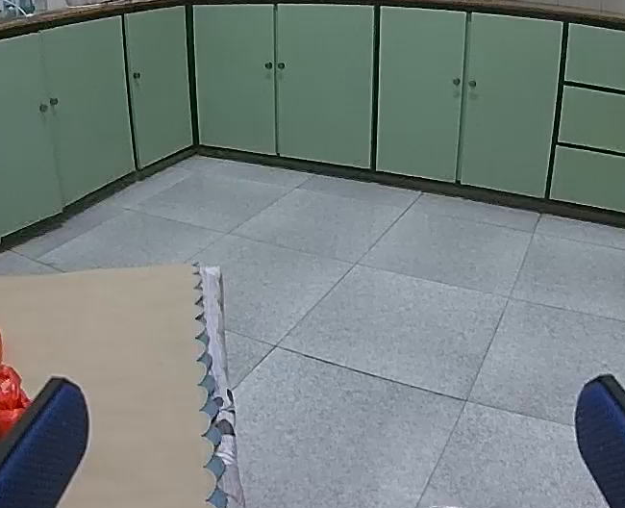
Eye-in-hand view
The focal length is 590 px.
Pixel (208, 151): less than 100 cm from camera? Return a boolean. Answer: False
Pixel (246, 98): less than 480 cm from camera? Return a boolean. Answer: True
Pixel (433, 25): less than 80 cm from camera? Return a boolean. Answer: False
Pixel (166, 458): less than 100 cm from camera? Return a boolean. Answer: True
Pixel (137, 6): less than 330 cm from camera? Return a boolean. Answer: True
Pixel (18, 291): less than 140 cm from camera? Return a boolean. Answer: True
